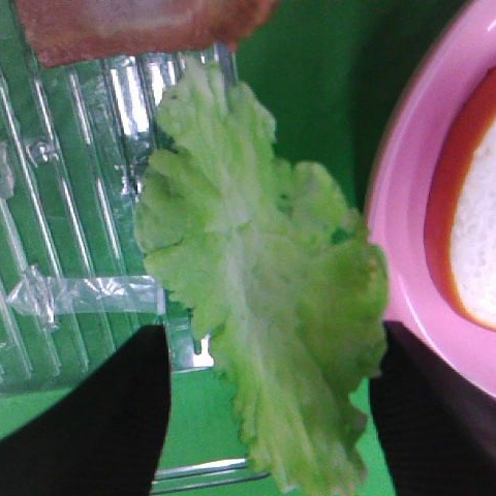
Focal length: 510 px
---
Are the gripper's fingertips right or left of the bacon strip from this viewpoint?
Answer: right
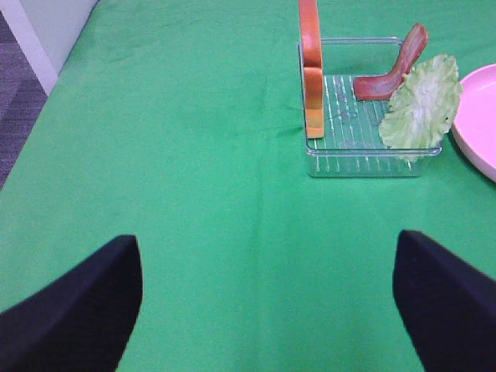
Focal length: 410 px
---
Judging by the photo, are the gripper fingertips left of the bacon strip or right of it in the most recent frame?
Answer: left
